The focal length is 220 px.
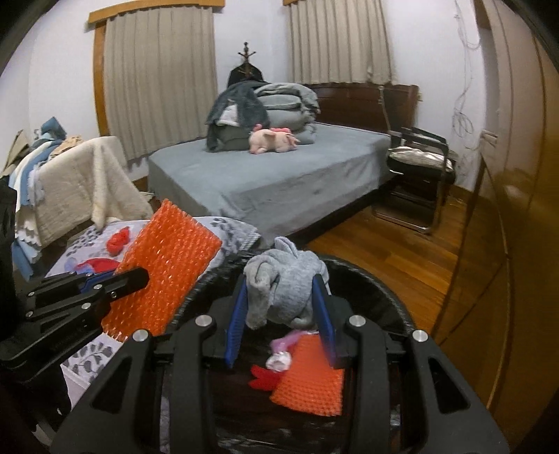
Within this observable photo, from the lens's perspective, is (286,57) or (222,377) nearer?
(222,377)

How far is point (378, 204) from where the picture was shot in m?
1.563

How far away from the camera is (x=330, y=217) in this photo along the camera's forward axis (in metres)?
1.229

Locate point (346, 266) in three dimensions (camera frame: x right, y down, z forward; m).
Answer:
(0.108, 0.062, 0.339)

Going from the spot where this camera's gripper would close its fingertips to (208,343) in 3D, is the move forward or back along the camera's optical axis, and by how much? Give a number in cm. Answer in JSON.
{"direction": "back", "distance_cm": 6.1}

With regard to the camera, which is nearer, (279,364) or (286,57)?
(279,364)

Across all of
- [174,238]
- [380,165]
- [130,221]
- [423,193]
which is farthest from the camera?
[423,193]

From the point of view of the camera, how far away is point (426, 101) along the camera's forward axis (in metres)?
1.464

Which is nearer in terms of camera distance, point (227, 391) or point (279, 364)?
point (227, 391)

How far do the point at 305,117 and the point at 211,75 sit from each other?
6.097 ft

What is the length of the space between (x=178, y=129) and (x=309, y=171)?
6.979 ft

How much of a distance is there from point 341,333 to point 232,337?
4.2 centimetres

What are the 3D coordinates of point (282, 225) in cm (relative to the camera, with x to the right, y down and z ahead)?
(0.7, -1.5, 100.2)

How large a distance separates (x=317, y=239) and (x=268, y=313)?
1165mm

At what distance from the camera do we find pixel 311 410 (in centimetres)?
21.7

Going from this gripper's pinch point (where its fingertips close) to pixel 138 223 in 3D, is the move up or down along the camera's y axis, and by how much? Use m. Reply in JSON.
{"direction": "up", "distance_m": 0.052}

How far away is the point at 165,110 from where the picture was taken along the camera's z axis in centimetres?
203.3

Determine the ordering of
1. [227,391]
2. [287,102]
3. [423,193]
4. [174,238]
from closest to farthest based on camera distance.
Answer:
[174,238] < [227,391] < [287,102] < [423,193]

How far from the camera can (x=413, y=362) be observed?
0.175 ft

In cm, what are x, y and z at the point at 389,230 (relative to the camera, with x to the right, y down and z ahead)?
(72.1, 0.9, 129.8)

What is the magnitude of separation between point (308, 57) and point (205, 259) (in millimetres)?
3007

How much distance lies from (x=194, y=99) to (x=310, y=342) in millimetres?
2880

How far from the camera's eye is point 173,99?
6.672 ft

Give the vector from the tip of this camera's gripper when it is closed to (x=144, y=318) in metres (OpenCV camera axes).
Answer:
(-0.112, 0.037, 0.009)

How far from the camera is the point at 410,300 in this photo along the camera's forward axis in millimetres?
825

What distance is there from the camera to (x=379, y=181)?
149.0cm

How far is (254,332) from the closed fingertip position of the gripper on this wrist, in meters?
0.307
